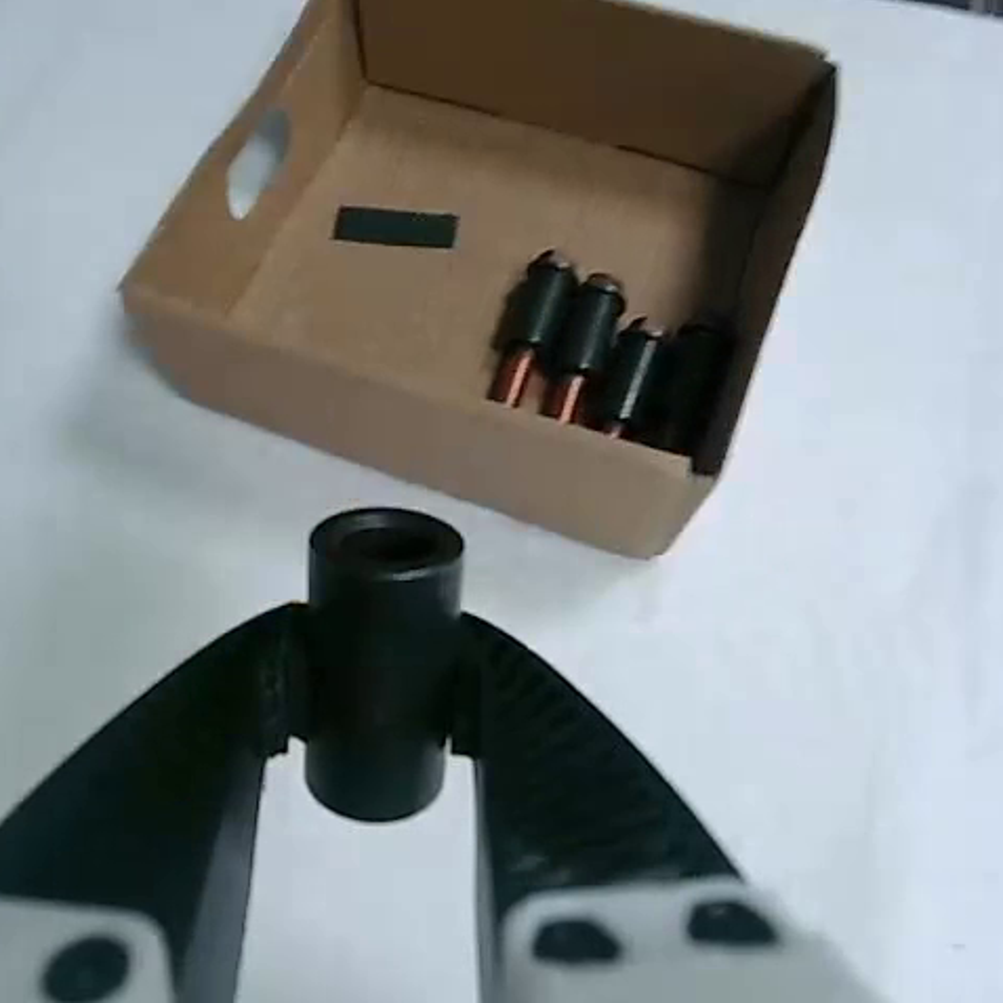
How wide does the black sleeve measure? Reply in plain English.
2.2cm wide.
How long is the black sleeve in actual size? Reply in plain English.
Approximately 4.5cm.
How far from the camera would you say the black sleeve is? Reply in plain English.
About 12.4cm.
